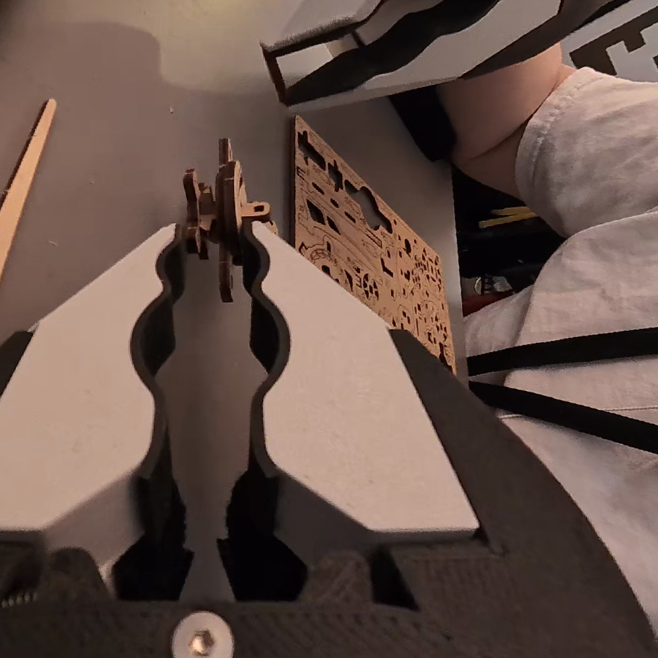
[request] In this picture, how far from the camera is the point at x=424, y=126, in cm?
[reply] 40.3 centimeters
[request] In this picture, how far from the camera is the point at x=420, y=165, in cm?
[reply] 41.1 centimeters
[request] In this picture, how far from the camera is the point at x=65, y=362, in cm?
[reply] 8.2 centimeters
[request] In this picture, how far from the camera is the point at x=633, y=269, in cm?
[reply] 37.7 centimeters
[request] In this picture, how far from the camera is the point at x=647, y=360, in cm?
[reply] 35.1 centimeters
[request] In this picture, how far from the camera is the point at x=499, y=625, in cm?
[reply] 6.3 centimeters
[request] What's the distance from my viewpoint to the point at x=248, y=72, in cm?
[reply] 21.6 centimeters
